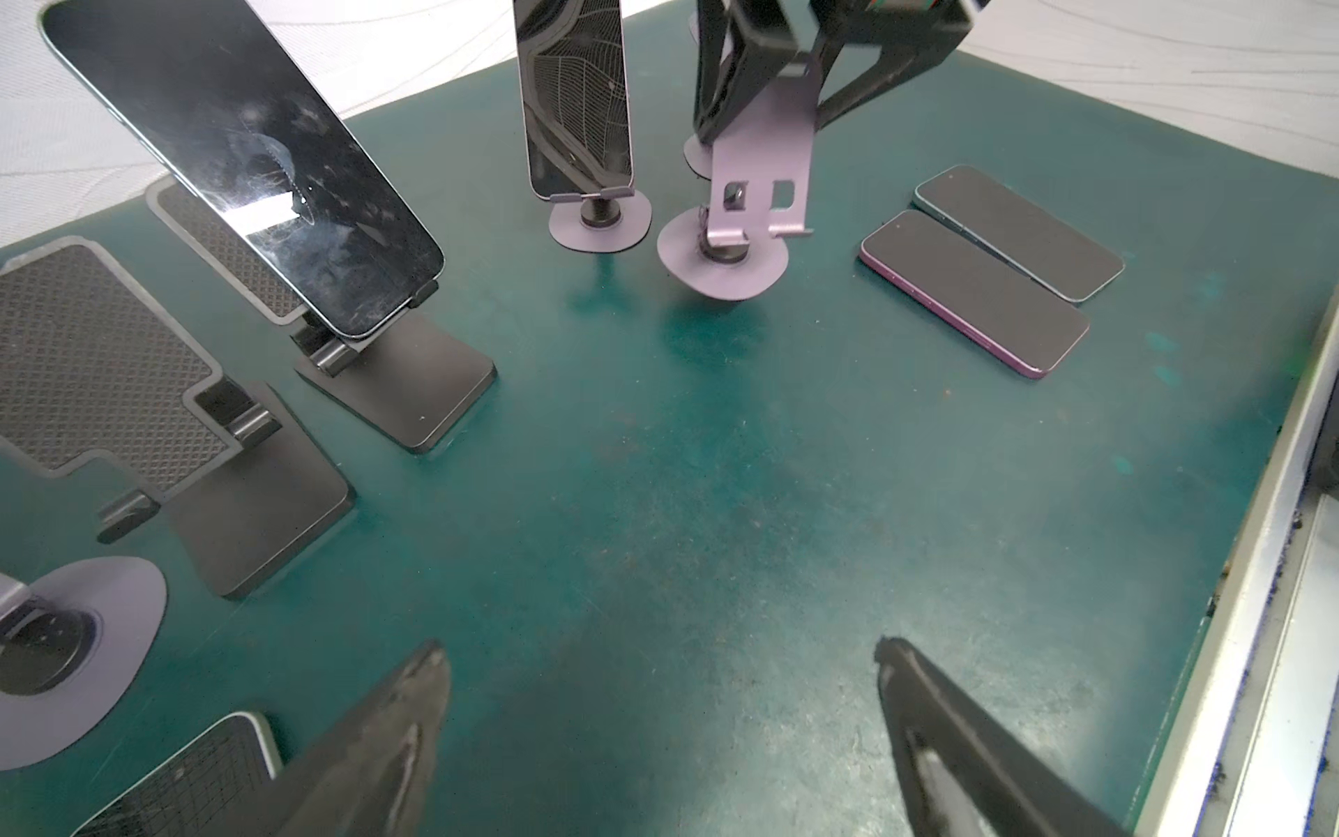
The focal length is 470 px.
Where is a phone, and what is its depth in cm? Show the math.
Location: (577, 102)
Endpoints: (521, 101), (626, 93)
Apparent size = √((626 - 521)² + (101 - 93)²) = 105 px
Actual size ≈ 7.0 cm
Depth = focal length · actual size / apparent size = 470 · 7.0 / 105 = 31.3 cm
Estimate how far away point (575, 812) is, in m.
0.19
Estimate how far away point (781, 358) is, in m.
0.31
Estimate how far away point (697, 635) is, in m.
0.22
